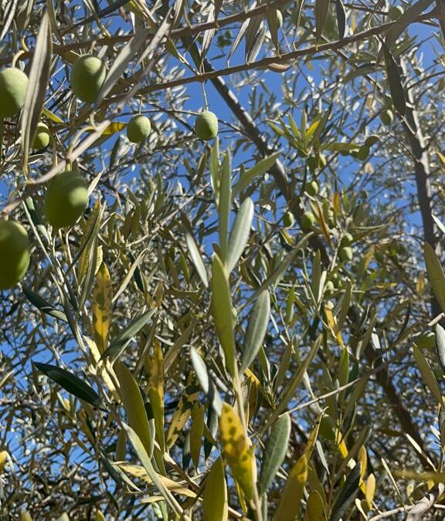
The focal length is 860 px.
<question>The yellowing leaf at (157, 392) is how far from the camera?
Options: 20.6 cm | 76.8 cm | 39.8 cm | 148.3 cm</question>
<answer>39.8 cm</answer>
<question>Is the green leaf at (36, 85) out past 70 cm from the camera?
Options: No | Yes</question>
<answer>No</answer>
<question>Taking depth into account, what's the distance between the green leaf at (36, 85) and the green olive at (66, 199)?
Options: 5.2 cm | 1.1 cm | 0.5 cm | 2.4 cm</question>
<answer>5.2 cm</answer>
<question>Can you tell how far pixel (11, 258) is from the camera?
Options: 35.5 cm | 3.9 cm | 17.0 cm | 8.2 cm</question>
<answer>35.5 cm</answer>
